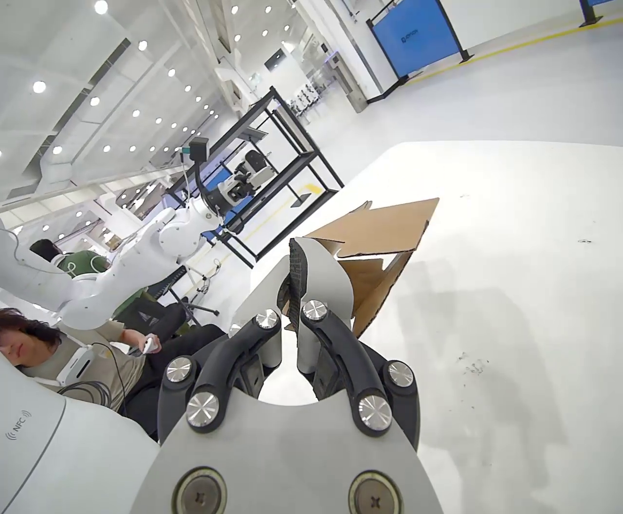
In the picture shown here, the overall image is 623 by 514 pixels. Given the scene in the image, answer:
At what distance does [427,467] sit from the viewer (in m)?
0.178

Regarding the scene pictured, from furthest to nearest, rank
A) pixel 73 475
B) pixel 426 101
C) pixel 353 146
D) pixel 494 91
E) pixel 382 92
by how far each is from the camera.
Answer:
pixel 382 92 → pixel 353 146 → pixel 426 101 → pixel 494 91 → pixel 73 475

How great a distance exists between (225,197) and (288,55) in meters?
5.710

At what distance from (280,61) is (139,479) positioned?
6110 mm

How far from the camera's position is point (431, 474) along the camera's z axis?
172 mm

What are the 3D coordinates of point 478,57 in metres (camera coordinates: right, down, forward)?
(2.163, -2.315, 2.526)

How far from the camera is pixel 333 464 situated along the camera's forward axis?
4.8 centimetres

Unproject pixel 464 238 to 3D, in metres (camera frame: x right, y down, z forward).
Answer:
(0.223, -0.015, 0.305)

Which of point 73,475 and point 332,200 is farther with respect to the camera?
point 332,200

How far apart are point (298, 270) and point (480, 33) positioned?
12.855 feet

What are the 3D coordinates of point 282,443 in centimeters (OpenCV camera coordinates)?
(-0.4, 4.4, 5.2)

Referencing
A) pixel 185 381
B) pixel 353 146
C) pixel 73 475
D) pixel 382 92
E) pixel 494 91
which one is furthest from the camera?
pixel 382 92

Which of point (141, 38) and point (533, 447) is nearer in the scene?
point (533, 447)

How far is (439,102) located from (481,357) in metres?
3.099

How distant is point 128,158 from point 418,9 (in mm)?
6231

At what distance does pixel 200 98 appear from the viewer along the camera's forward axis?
5322mm

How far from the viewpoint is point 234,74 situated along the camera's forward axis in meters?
4.849

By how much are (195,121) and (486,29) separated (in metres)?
5.598

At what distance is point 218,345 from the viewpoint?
0.077m

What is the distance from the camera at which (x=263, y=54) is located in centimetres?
476.7

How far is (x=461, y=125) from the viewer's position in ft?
5.969

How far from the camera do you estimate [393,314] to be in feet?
1.002

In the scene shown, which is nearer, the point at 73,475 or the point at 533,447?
the point at 533,447
